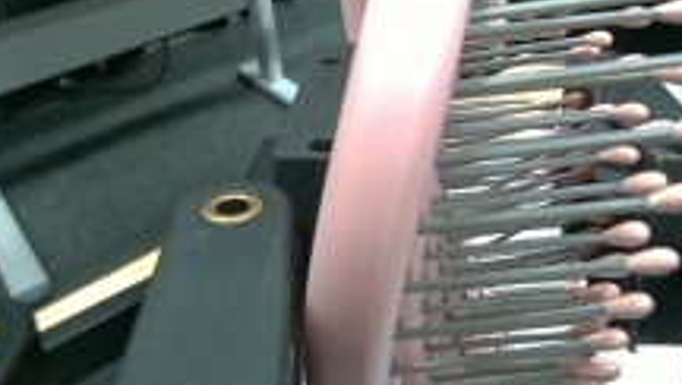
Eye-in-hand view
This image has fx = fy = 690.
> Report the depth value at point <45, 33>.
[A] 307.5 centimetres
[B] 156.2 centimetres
[B]
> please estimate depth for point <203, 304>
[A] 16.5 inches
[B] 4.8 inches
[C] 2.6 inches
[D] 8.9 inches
[C]
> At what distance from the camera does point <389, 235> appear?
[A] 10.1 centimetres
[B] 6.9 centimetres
[B]
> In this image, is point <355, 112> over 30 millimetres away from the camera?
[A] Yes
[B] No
[A]
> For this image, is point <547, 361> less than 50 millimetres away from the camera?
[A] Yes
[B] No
[B]
